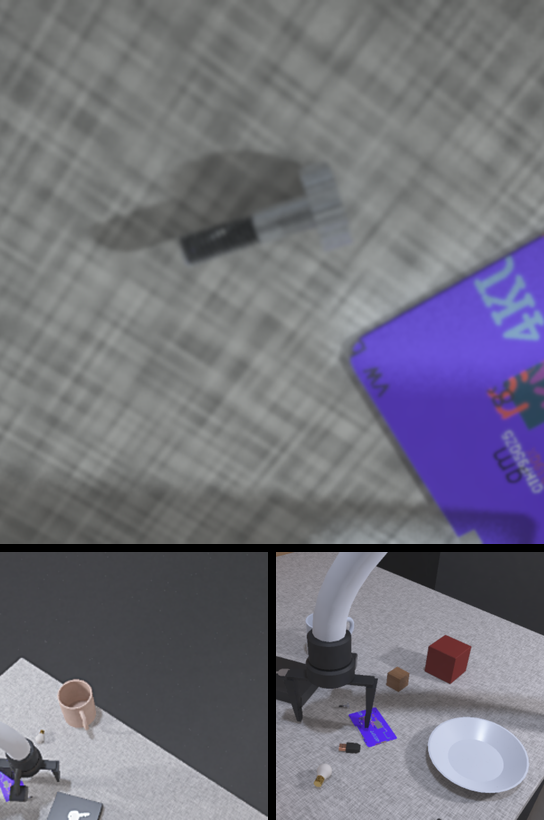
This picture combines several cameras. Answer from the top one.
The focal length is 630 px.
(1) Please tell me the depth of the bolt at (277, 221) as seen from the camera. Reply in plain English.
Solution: Measured from the camera, the bolt at (277, 221) is 2.7 in away.
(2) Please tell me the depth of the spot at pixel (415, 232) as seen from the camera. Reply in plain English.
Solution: Measured from the camera, the spot at pixel (415, 232) is 3.0 in away.
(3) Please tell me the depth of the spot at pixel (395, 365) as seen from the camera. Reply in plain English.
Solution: Measured from the camera, the spot at pixel (395, 365) is 3.2 in away.
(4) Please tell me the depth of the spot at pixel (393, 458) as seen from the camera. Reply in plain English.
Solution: Measured from the camera, the spot at pixel (393, 458) is 3.3 in away.
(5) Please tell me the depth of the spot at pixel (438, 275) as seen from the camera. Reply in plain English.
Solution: Measured from the camera, the spot at pixel (438, 275) is 3.1 in away.
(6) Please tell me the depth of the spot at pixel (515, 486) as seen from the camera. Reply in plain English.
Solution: Measured from the camera, the spot at pixel (515, 486) is 3.4 in away.
